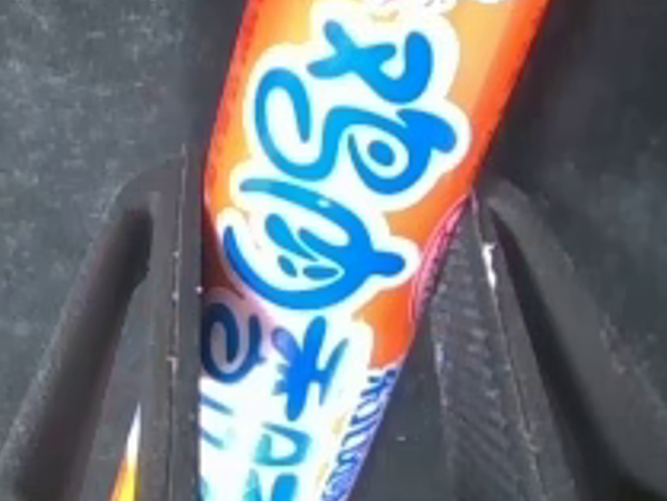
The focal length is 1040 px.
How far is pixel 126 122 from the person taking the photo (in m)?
0.123

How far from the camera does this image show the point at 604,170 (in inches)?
4.91

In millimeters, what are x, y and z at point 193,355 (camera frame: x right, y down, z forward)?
(-13, 10, 96)

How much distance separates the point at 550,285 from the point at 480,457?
0.71 inches

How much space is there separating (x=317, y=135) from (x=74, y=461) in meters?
0.039

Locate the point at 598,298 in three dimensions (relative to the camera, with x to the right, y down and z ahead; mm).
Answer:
(33, 6, 134)

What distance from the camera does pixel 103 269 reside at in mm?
105

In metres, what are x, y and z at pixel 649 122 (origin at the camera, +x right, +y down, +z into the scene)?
(0.035, -0.015, 0.122)

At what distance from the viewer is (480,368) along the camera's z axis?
0.104m

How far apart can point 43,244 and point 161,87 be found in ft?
0.091

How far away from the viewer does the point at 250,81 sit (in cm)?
10.4

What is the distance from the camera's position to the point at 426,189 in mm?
106

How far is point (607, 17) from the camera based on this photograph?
11.6 centimetres

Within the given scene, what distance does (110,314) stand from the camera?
0.327ft

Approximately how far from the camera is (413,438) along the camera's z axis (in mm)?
147
